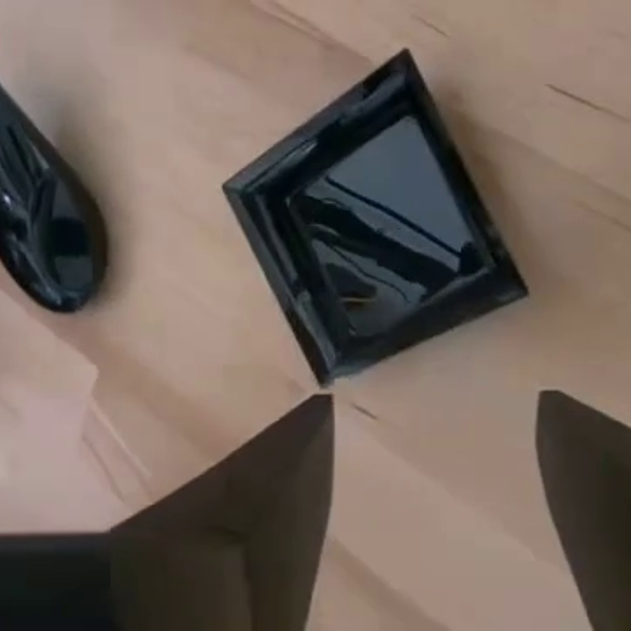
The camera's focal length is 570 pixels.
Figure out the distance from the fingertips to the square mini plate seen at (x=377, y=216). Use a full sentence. Measured from the fingertips, the square mini plate seen at (x=377, y=216) is 0.063 meters away.
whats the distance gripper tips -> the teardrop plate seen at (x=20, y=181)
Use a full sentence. The distance separating the teardrop plate seen at (x=20, y=181) from the fingertips is 0.166 meters.
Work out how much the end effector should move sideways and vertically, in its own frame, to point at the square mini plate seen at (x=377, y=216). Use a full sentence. In the end effector's frame, pointing the fingers straight at the square mini plate seen at (x=377, y=216) calls for a shift of 0.013 meters to the left and 0.028 meters up.
